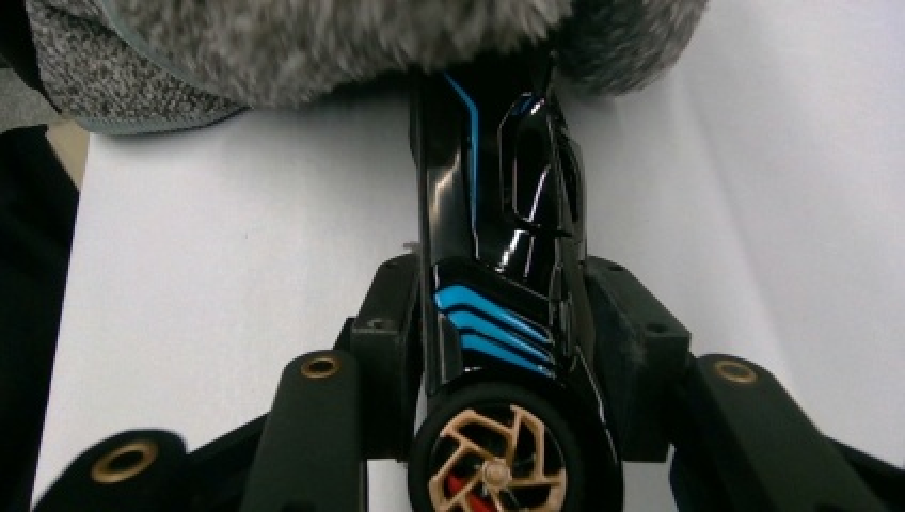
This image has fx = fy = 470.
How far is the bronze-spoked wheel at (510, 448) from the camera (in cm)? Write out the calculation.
Actual size ≈ 2.5 cm
Edge pixels: (413, 448), (579, 448)
Size in the image = 579 - 413 = 166 px
Depth = focal length × actual size / size in the image = 470 × 2.5 / 166 = 7.1 cm
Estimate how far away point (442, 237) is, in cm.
8.4
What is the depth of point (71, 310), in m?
0.132
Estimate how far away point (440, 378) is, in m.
0.074
